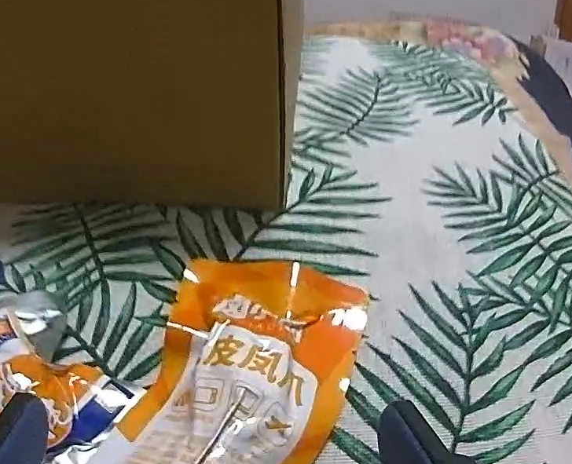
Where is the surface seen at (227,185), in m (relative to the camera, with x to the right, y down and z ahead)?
(-0.025, -0.020, 0.207)

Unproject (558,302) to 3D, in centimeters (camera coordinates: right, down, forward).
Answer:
(11.6, 2.7, 17.9)

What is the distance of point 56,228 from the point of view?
20.7 centimetres

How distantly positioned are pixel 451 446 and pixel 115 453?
0.337 ft

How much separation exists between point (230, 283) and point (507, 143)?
202mm

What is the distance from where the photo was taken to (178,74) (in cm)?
17.1

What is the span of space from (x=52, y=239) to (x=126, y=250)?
0.128 feet

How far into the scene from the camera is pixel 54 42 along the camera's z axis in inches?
6.32

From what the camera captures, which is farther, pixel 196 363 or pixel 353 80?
pixel 353 80

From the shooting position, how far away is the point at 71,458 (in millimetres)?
120

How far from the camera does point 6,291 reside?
0.18 m

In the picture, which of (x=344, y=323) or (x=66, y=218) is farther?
(x=66, y=218)

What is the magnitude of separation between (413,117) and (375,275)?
0.14 m

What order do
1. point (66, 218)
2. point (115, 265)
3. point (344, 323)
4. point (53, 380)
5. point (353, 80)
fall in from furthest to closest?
point (353, 80) → point (66, 218) → point (115, 265) → point (344, 323) → point (53, 380)

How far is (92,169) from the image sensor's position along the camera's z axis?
0.673ft

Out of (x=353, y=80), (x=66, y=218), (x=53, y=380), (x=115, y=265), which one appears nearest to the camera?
(x=53, y=380)

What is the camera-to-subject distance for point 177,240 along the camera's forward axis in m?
0.20

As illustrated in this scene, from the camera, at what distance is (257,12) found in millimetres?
154

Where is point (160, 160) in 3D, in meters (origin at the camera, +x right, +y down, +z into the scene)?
(-0.053, -0.031, 0.200)

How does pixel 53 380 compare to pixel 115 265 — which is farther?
pixel 115 265

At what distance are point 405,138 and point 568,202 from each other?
0.328 feet

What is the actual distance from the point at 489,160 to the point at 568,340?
12.2cm

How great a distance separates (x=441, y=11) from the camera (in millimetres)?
1886
